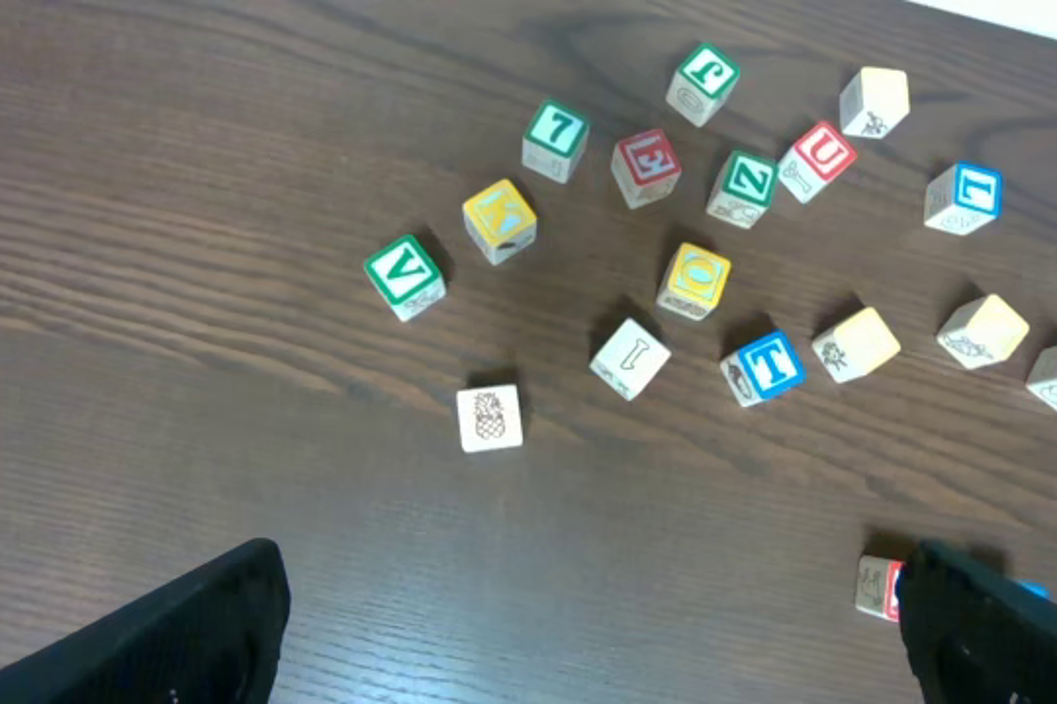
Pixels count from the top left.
(1) I need the cube seen at 981,335 at the block seen at 402,272. Do I move it left or right in the picture?
Solution: Left.
(2) Is the width of the cube seen at 981,335 larger than 7 cm? True or false?
Solution: False.
